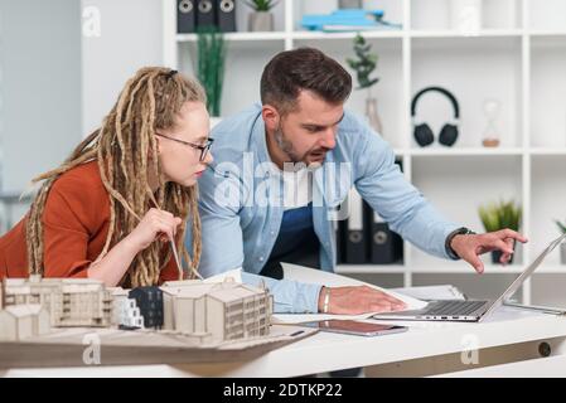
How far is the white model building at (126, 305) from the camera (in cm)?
152.6
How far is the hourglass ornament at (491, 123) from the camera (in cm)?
405.5
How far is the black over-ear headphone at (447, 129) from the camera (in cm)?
401.6
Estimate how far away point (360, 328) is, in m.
1.678
